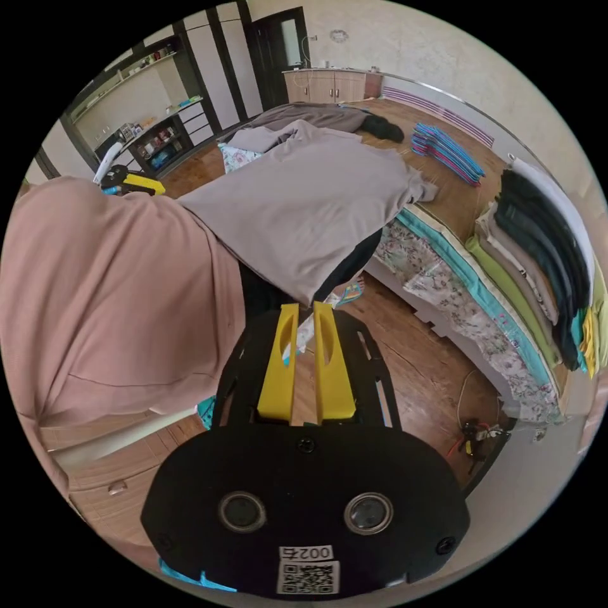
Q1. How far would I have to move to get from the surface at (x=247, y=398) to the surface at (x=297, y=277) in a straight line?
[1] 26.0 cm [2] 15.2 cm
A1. 1

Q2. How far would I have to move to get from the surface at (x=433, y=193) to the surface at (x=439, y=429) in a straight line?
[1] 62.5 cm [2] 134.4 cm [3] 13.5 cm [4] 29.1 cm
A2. 2

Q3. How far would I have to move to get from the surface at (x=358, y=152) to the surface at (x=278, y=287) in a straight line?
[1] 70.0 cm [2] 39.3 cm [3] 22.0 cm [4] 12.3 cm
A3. 1

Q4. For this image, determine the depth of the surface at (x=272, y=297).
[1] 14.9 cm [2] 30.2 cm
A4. 2

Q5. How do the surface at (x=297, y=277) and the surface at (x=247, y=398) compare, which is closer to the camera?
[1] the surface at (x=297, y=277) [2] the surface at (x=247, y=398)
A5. 2

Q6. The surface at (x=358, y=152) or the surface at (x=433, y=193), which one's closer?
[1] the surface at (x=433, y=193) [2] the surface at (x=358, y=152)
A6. 1

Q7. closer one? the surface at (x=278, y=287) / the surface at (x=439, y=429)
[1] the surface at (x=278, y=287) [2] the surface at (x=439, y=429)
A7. 1

